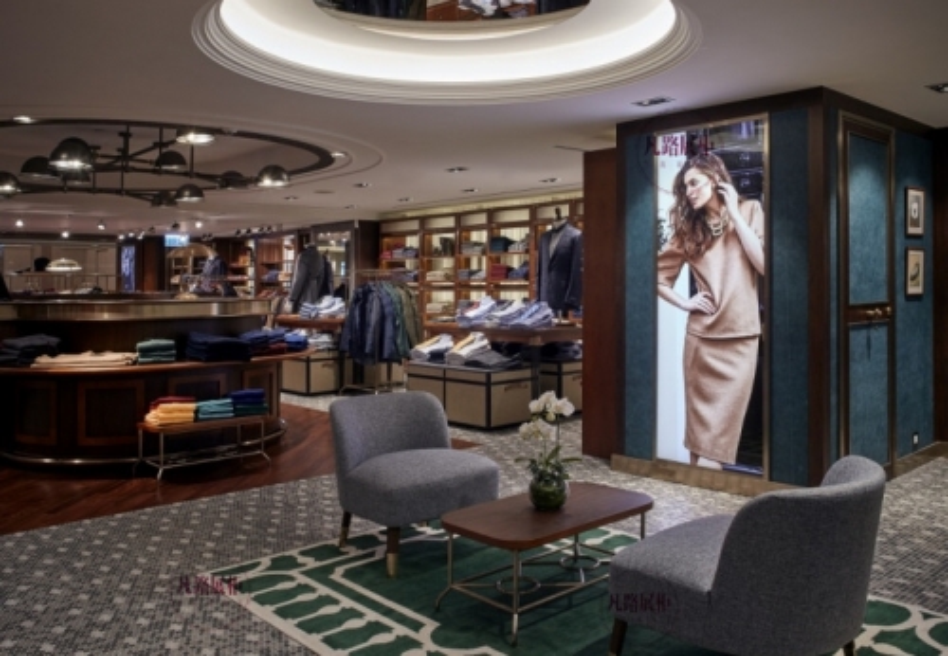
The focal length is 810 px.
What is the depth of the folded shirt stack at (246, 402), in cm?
607.8
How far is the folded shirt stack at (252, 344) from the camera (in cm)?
661.9
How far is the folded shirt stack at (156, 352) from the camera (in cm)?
600.4
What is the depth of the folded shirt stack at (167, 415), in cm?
569.1
